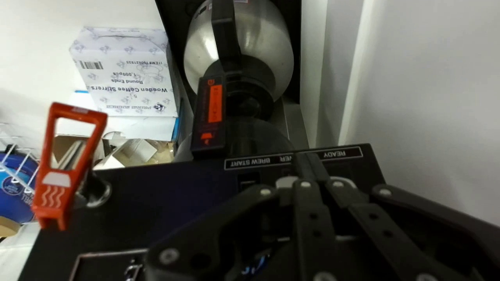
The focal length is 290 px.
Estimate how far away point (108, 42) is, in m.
0.44
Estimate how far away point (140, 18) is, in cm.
46.2
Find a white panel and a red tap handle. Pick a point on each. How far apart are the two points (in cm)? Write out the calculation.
White panel: at (422, 101), depth ≈ 25.0 cm
Red tap handle: at (59, 191), depth ≈ 14.2 cm
Gap across the image ≈ 25.0 cm
Depth gap = 25.0 − 14.2 = 10.8 cm
Distance = √(gap across the image² + depth gap²) = √(25.0² + 10.8²) = 27.2 cm
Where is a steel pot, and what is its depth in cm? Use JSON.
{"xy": [258, 35], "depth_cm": 38.8}
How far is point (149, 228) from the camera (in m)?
0.17
